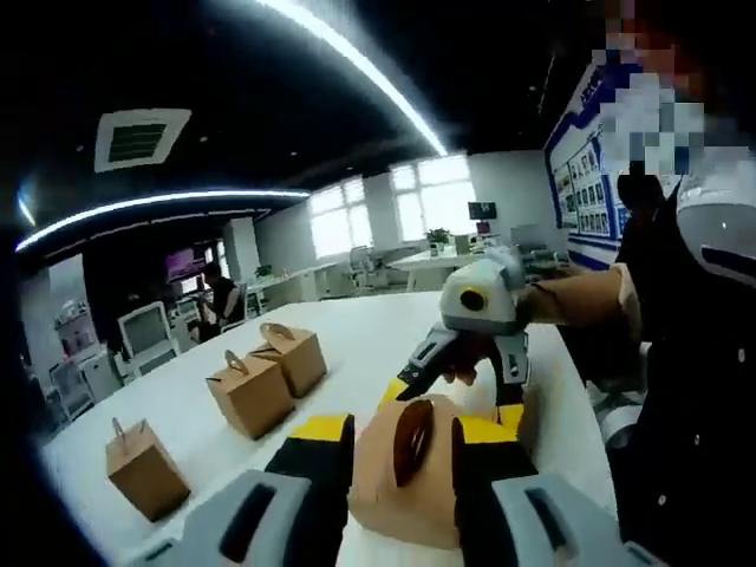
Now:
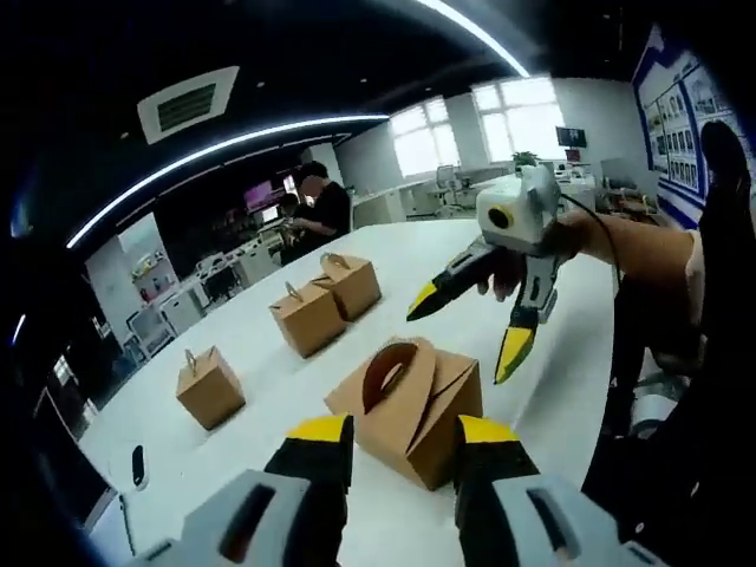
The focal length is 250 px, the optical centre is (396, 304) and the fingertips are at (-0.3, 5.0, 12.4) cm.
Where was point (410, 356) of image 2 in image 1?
[428, 417]
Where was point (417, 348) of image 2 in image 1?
[433, 406]
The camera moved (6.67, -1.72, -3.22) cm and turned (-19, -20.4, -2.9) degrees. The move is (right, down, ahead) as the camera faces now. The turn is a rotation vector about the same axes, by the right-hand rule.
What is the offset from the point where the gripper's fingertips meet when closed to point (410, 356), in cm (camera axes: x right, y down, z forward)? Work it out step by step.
Match in image 1: (428, 417)
Lens distortion: small
Without the rotation = (428, 417) rotated by (19, 20.4, 2.9) degrees = (516, 337)
Parallax in x = 516 - 410 = 106 px
Pixels from centre = 516 - 396 = 120 px
Depth = (focal length * move right - pixels from centre * move ahead) / parallax = (250 * 6.67 - 120 * (-3.22)) / 106 = (1667.5 - (-386.4)) / 106 = 2053.9 / 106 = 19.4 cm
Right of the camera = (x - centre x) * depth / focal length = (410 - 396) * 19.4 / 250 = 1.1 cm
Down from the camera = (y - centre y) * depth / focal length = (356 - 304) * 19.4 / 250 = 4.0 cm
Offset = (right, down, depth) - fingertips = (1.1, 4.0, 19.4) - (-0.3, 5.0, 12.4) = (1.4, -1.0, 7.0) cm
Would the fingertips close on that exact spot? no
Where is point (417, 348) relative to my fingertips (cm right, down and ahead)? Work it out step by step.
Match in image 1: (433, 406)
Lens distortion: small
Without the rotation = (433, 406) rotated by (19, 20.4, 2.9) degrees = (523, 328)
Parallax in x = 523 - 417 = 106 px
Pixels from centre = 523 - 396 = 127 px
Depth = (focal length * move right - pixels from centre * move ahead) / parallax = (250 * 6.67 - 127 * (-3.22)) / 106 = (1667.5 - (-408.94)) / 106 = 2076.44 / 106 = 19.6 cm
Right of the camera = (x - centre x) * depth / focal length = (417 - 396) * 19.6 / 250 = 1.6 cm
Down from the camera = (y - centre y) * depth / focal length = (348 - 304) * 19.6 / 250 = 3.4 cm
Offset = (right, down, depth) - fingertips = (1.6, 3.4, 19.6) - (-0.3, 5.0, 12.4) = (1.9, -1.6, 7.2) cm
Would the fingertips close on that exact spot? no
